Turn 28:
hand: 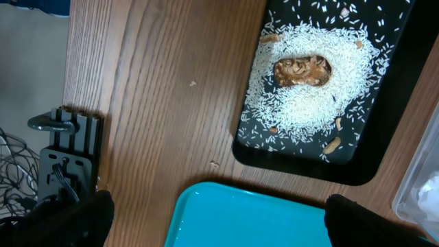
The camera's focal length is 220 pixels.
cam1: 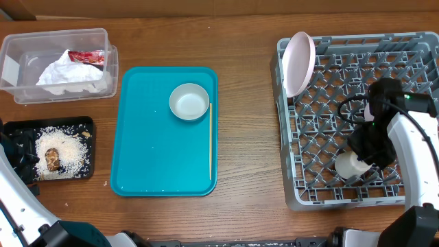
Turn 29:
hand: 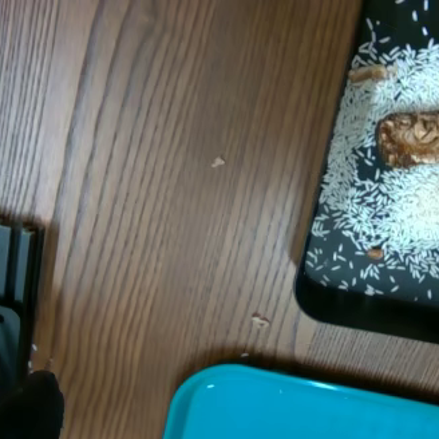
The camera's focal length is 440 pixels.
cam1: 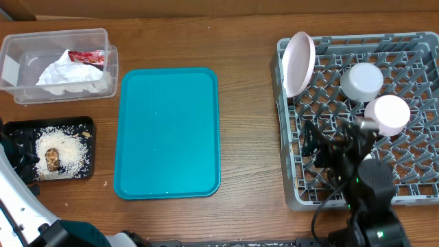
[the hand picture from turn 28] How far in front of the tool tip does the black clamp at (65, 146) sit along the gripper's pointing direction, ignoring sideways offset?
Roughly 0.180 metres ahead of the tips.
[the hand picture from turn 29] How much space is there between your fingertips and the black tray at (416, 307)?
About 0.240 metres.
